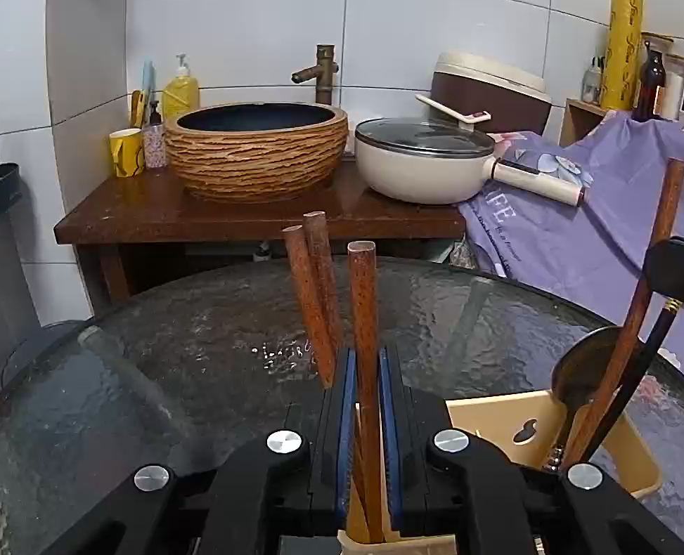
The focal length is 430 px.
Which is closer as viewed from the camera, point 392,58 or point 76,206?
point 76,206

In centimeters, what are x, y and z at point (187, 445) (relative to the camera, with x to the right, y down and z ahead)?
(-13.5, 14.6, 33.8)

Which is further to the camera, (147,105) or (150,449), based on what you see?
(147,105)

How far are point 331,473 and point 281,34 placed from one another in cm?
112.6

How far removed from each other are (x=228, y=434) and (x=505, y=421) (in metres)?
0.249

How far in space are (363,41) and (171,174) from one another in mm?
593

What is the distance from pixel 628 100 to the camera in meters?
0.918

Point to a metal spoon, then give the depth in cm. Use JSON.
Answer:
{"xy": [582, 371], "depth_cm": 17.1}

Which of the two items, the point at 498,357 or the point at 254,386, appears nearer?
the point at 254,386

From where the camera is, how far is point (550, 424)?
200mm

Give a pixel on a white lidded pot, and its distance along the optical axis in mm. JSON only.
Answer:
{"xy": [425, 161], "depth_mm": 726}

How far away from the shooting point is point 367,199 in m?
0.826

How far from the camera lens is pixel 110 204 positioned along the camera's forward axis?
0.799m

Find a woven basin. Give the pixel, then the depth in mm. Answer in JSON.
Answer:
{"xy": [258, 150], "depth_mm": 708}

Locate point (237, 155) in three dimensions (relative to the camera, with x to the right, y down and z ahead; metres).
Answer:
(-0.181, -0.207, 0.707)

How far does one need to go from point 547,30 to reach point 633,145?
45.3 centimetres

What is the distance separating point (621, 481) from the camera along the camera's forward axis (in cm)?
16.1

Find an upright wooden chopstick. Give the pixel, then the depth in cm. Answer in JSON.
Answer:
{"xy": [364, 295], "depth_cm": 12.2}

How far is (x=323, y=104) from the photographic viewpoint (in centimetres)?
100.8

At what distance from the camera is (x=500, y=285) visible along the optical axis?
57.7 cm

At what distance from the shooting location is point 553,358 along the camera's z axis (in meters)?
0.442

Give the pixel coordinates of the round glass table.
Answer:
(146,379)
